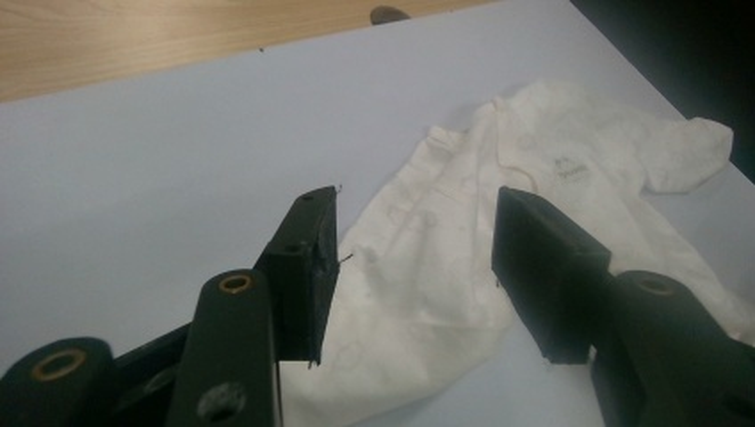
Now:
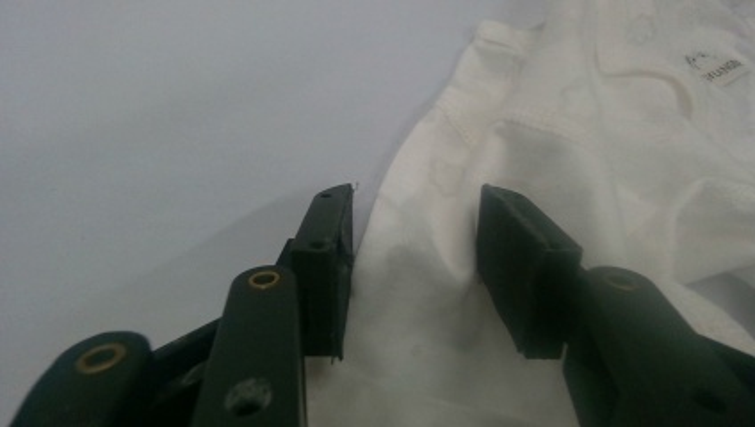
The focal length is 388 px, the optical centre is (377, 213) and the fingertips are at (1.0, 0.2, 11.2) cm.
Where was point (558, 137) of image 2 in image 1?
[457, 202]
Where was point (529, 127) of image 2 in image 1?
[444, 194]
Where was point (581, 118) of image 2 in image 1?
[468, 194]
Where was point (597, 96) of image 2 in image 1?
[479, 184]
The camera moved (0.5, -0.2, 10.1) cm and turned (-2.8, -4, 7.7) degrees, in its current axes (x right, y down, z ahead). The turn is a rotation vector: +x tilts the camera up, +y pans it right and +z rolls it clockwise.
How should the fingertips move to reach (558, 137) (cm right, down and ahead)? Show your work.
Match in image 1: (457, 202)
Lens distortion: small
With the camera's turn undone = (457, 202) rotated by (2.8, 4, -7.7) degrees = (482, 170)
Disparity in x = 482 − 558 = -76 px
Pixels from centre = 482 − 377 = 105 px
Depth = (focal length × move right − pixels from centre × move ahead) ÷ disparity = (388 × 0.5 − 105 × 10.1) ÷ (-76) = (194 − 1060.5) ÷ (-76) = -866.5 ÷ (-76) = 11.4 cm
Right of the camera = (x − centre x) × depth ÷ focal length = (558 − 377) × 11.4 ÷ 388 = 5.3 cm
Down from the camera = (y − centre y) × depth ÷ focal length = (137 − 213) × 11.4 ÷ 388 = -2.2 cm
Offset = (right, down, depth) − fingertips = (5.3, -2.2, 11.4) − (1.0, 0.2, 11.2) = (4.3, -2.4, 0.2) cm
Would the fingertips close on that exact spot? no
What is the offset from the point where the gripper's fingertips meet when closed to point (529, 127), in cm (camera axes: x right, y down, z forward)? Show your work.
Match in image 1: (444, 194)
Lens distortion: small
With the camera's turn undone = (444, 194) rotated by (2.8, 4, -7.7) degrees = (468, 164)
Disparity in x = 468 − 529 = -61 px
Pixels from centre = 468 − 377 = 91 px
Depth = (focal length × move right − pixels from centre × move ahead) ÷ disparity = (388 × 0.5 − 91 × 10.1) ÷ (-61) = (194 − 919.1) ÷ (-61) = -725.1 ÷ (-61) = 11.9 cm
Right of the camera = (x − centre x) × depth ÷ focal length = (529 − 377) × 11.9 ÷ 388 = 4.7 cm
Down from the camera = (y − centre y) × depth ÷ focal length = (127 − 213) × 11.9 ÷ 388 = -2.6 cm
Offset = (right, down, depth) − fingertips = (4.7, -2.6, 11.9) − (1.0, 0.2, 11.2) = (3.7, -2.8, 0.7) cm
Would the fingertips close on that exact spot? no
